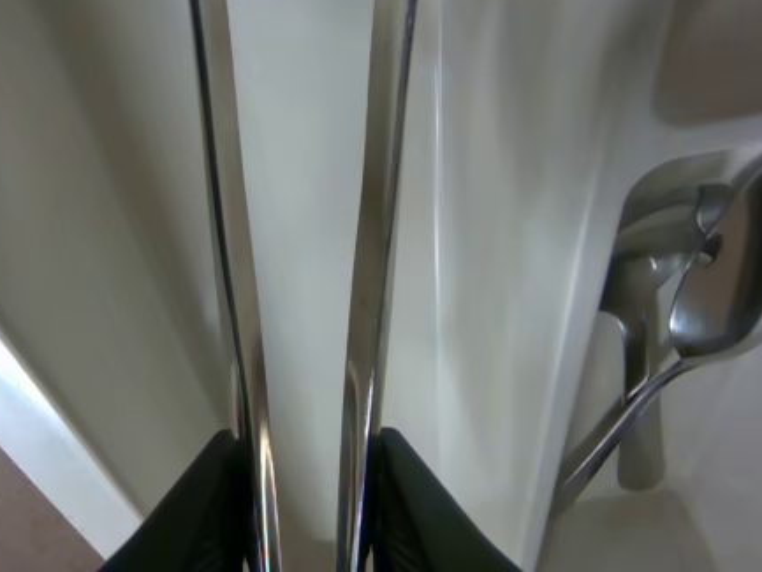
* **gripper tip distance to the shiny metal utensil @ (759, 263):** 14.2 cm
